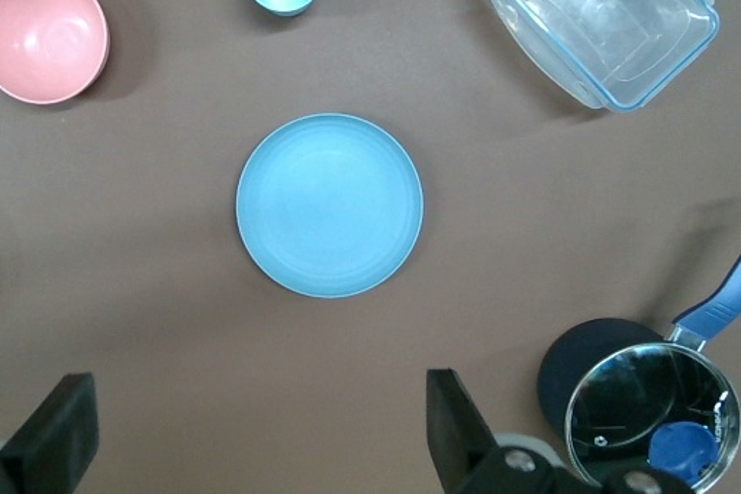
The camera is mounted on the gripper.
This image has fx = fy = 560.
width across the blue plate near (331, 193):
7.9 in
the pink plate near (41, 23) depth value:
22.8 in
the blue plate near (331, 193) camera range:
24.1 in
